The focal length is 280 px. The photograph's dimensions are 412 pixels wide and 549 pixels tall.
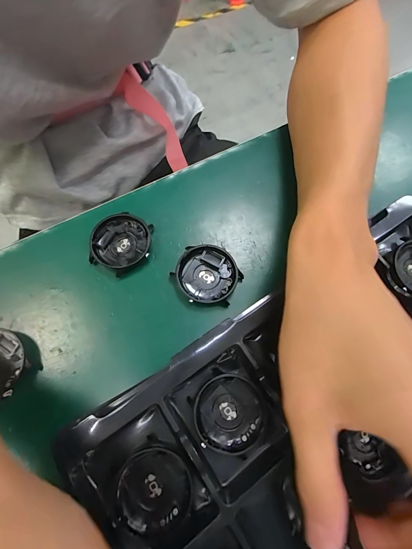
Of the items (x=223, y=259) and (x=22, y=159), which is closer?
(x=223, y=259)

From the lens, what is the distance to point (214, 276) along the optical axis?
0.695 ft

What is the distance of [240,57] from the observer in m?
1.610

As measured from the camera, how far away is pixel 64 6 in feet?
0.687

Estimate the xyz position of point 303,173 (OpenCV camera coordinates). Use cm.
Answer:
(7.0, -7.3, 20.0)

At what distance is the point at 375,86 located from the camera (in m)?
0.203

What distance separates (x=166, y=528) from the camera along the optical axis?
0.154m

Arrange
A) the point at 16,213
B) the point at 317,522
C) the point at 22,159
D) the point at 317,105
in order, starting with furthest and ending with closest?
the point at 16,213, the point at 22,159, the point at 317,105, the point at 317,522

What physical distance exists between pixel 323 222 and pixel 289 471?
0.147 m

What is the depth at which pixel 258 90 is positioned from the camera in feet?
5.324

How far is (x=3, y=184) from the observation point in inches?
16.01

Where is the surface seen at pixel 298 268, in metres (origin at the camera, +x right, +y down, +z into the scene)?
(0.049, -0.003, 0.147)

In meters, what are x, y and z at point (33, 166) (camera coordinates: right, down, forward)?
(-0.236, -0.148, 0.380)

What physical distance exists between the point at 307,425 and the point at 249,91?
192.1cm

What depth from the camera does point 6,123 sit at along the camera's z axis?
0.267 metres

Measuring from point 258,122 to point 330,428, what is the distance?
183.9cm

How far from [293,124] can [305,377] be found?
203 millimetres

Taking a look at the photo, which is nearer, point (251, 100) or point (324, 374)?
point (324, 374)

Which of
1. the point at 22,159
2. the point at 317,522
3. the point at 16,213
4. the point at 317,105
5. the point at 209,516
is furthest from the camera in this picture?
the point at 16,213

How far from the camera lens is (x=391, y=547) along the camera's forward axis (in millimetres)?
127

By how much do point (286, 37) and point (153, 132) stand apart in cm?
158.9

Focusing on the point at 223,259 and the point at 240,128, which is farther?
the point at 240,128

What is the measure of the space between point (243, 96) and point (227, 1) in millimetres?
504
